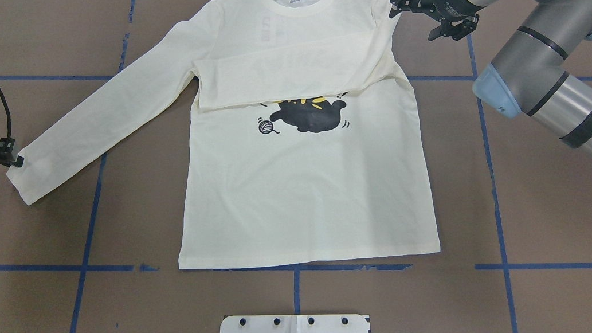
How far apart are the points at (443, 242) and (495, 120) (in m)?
0.29
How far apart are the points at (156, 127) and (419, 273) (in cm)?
60.8
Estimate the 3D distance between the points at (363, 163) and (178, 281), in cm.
42.3
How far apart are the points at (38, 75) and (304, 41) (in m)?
0.60
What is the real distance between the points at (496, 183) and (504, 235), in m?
0.10
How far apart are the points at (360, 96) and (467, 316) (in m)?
0.47
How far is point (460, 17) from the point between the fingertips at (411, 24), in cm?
13.8
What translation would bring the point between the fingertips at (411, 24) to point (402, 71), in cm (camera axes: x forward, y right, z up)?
12.3, 1.1, -7.4
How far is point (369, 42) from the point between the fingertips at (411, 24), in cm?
16.8
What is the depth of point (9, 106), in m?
0.86
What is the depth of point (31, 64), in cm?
89.9
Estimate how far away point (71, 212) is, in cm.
79.0
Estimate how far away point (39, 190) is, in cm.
79.1
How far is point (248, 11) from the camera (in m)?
0.96
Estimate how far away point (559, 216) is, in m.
0.80
